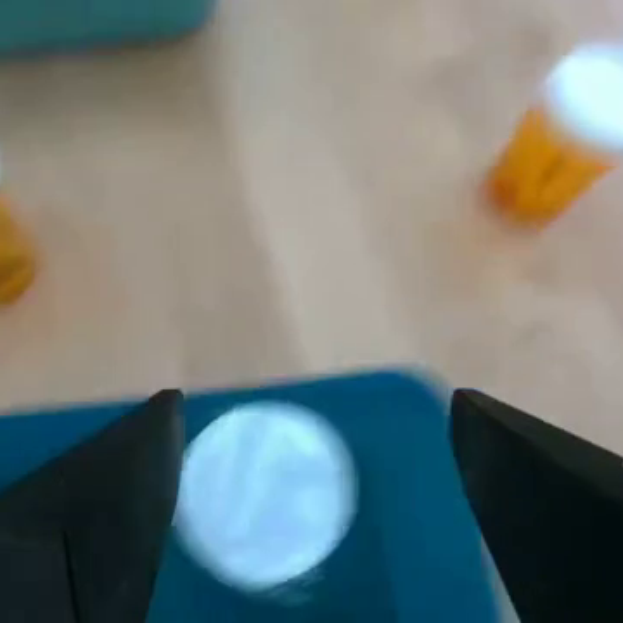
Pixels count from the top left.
Operator: How far is it, along the gripper's heading, from the fingertips to the white cap?
Robot: around 23 millimeters
Operator: For alignment with the white cap, is a left correction of the hand required? (yes/no)
Robot: yes
Operator: Give the up/down error between the gripper's forward axis and the white cap, measured in the wrist camera view.
Robot: down 37 millimeters
